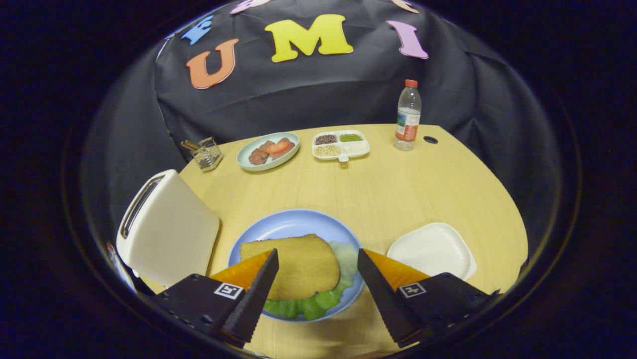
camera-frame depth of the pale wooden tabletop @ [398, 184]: 32 cm
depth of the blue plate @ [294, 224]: 26 cm
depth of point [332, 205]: 30 cm
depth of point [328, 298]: 15 cm
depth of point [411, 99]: 30 cm
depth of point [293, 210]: 26 cm
